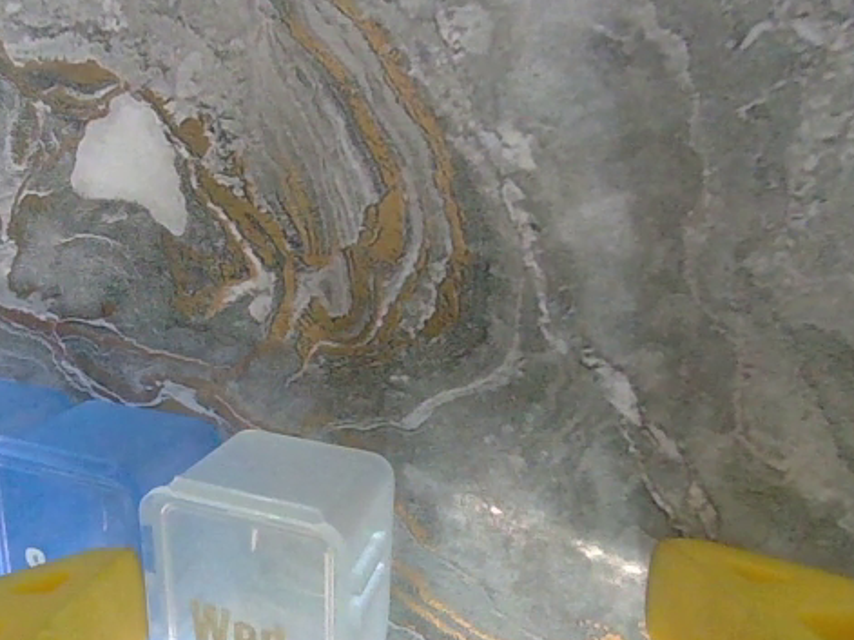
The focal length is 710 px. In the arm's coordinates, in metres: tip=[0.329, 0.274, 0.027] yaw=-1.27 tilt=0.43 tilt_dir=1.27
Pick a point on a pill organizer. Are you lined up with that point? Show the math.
Pill organizer: at (269, 539)
Going straight down, the gripper lands at: (398, 577)
Gap right in the picture: about -0.013 m
Gap up in the picture: about 0.009 m
Picture right, in the arm's axes = (cos(yaw), sin(yaw)) = (cos(-1.27), sin(-1.27)) = (0.296, -0.955)
Picture up, in the arm's axes = (-sin(yaw), cos(yaw)) = (0.955, 0.296)
Move = gap right * picture right + gap up * picture up = -0.013 * (0.296, -0.955) + 0.009 * (0.955, 0.296) = (0.005, 0.015) m
Target = tip + move = (0.329, 0.274) + (0.005, 0.015) = (0.334, 0.289) m
Length of the move = sqrt(0.005^2 + 0.015^2) = 0.016 m
Lined up (within 0.02 m)? 0.016 < 0.02, so yes
